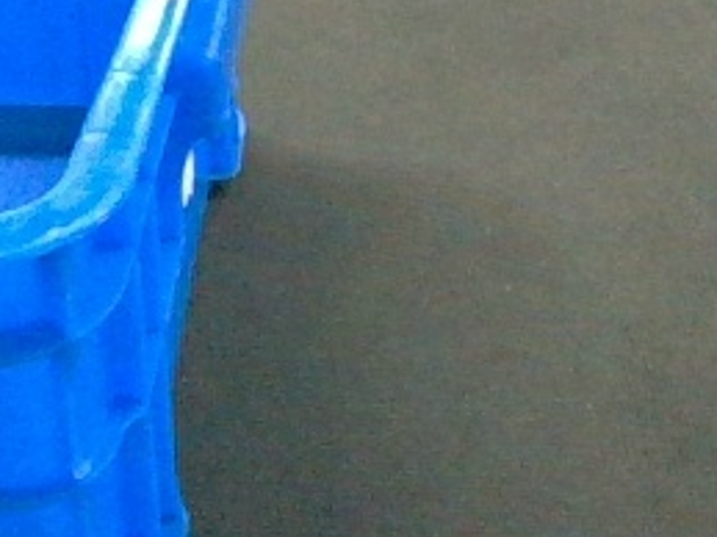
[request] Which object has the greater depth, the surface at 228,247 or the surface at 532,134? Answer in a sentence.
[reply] It's the surface at 532,134.
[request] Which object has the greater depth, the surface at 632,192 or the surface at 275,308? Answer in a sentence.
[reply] It's the surface at 632,192.
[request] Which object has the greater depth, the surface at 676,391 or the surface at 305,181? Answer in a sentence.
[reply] It's the surface at 305,181.
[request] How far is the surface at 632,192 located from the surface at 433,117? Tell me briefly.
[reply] ~11.3 cm
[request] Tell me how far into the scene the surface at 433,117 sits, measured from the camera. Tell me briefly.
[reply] Depth: 58.0 cm.
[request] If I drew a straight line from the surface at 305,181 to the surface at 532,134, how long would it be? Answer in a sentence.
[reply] That's roughly 12.6 cm.
